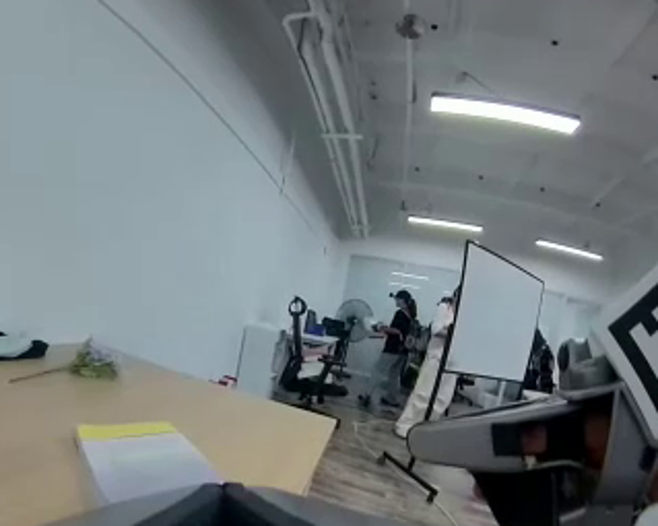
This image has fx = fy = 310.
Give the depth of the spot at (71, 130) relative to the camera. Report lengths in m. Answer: 0.860 m
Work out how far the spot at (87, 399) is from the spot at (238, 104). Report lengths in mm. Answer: 2166 mm
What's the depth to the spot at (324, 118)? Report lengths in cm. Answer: 293.2 cm
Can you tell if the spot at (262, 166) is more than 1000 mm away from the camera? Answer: yes
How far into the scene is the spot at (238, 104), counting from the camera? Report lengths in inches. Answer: 83.2 in
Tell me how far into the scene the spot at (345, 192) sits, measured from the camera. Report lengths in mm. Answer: 4566 mm
